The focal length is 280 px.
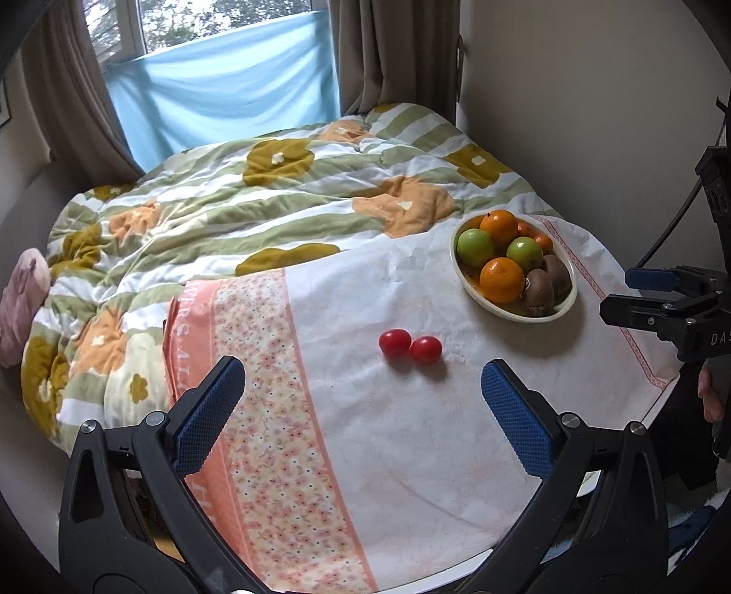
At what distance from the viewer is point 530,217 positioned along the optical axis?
45.3 centimetres

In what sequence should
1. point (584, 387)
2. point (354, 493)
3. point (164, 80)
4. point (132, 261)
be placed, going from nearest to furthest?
point (354, 493) → point (584, 387) → point (132, 261) → point (164, 80)

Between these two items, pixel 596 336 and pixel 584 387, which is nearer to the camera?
pixel 584 387

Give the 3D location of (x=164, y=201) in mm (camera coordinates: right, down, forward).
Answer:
(-707, -276, 785)

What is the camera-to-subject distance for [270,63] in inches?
39.79

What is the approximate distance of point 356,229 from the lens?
688mm

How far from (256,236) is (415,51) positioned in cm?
112.5

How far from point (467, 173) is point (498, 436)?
821mm

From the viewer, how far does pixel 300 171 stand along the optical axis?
2.679 feet

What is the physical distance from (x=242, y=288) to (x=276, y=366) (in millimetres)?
133

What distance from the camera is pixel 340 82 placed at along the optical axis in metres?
1.058

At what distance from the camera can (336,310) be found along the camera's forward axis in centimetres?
34.3

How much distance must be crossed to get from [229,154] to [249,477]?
1.051 metres

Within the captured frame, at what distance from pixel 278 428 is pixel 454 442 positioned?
7.11 inches

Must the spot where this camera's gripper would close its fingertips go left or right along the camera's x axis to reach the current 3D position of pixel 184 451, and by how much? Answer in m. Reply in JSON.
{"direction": "left", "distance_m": 0.054}

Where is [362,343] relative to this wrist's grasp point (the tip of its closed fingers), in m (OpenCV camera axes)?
(-0.001, 0.038, 0.184)

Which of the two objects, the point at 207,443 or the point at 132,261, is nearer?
the point at 207,443

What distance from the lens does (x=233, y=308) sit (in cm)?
34.7

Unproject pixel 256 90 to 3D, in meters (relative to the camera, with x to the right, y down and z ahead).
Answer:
(-0.534, -0.940, 1.088)

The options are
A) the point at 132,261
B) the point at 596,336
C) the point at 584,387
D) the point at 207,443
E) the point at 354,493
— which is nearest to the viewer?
the point at 207,443

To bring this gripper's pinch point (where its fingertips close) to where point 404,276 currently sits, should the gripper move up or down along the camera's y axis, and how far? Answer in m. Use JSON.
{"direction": "up", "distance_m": 0.039}

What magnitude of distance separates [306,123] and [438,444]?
4.892ft

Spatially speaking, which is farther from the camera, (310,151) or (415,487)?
(310,151)

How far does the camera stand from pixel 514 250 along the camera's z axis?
1.099 ft

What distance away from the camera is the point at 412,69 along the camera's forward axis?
3.284 ft

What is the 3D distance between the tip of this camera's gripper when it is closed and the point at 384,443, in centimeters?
17.1

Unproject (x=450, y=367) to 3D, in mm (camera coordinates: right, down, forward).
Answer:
(96, 97, 291)
